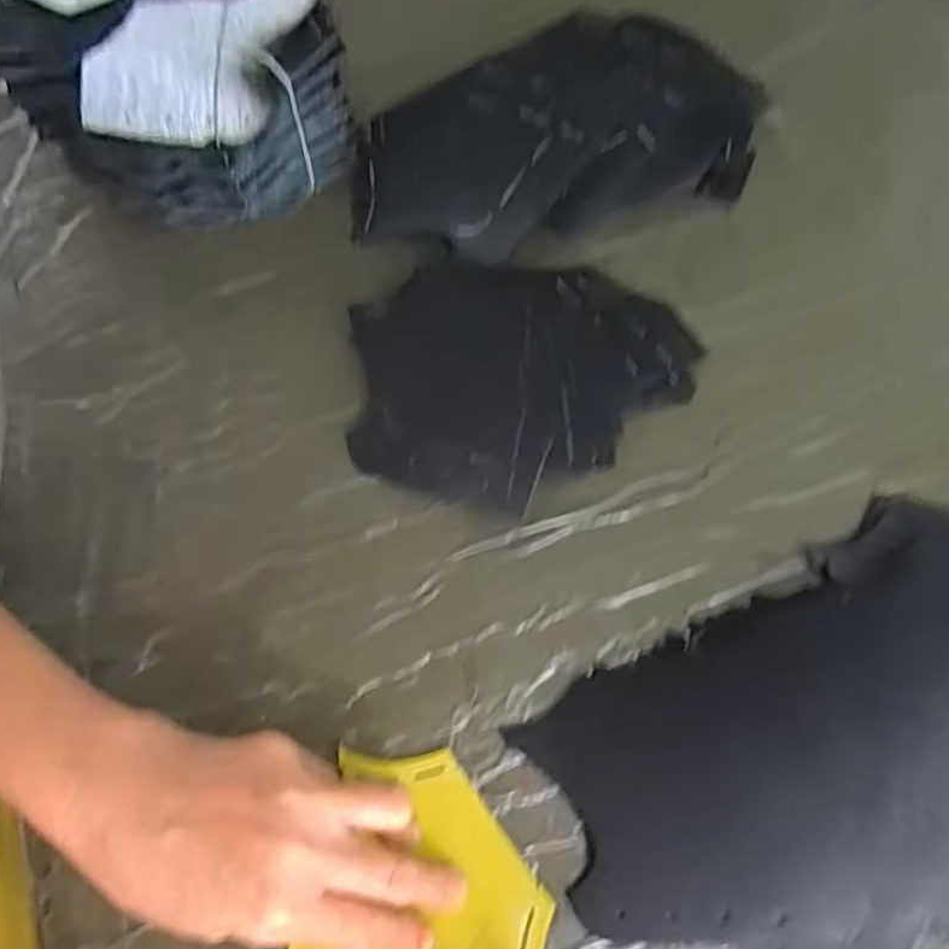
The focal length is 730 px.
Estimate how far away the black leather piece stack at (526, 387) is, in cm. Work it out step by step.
Edges: (354, 351), (703, 351)
Actual size ≈ 19.0 cm
Size in the image = 703 - 354 = 349 px
Distance = focal length · actual size / size in the image = 730 · 19.0 / 349 = 39.7 cm
